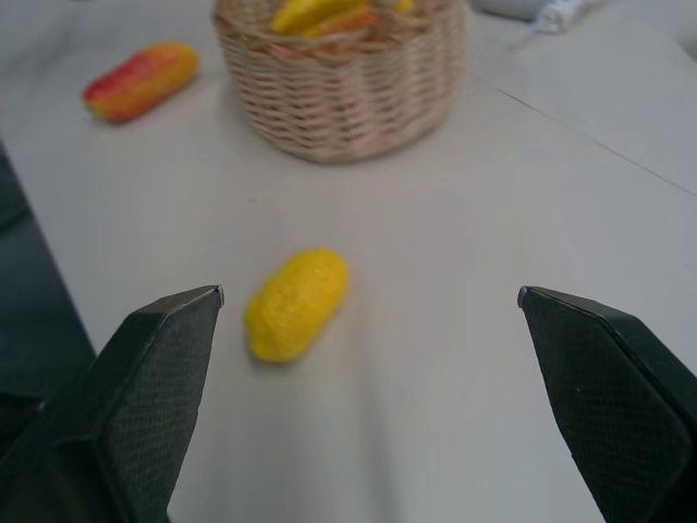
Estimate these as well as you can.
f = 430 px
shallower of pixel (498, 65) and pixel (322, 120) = pixel (322, 120)
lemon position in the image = (294, 301)
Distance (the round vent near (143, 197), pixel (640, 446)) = not in this picture
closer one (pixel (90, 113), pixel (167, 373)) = pixel (167, 373)
